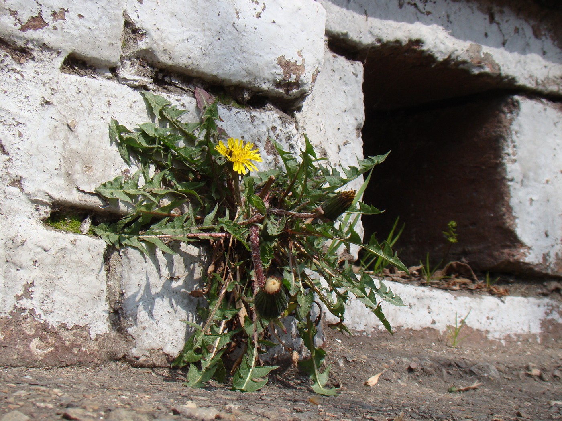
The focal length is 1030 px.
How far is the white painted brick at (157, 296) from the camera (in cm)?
59.5
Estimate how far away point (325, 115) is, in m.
0.73
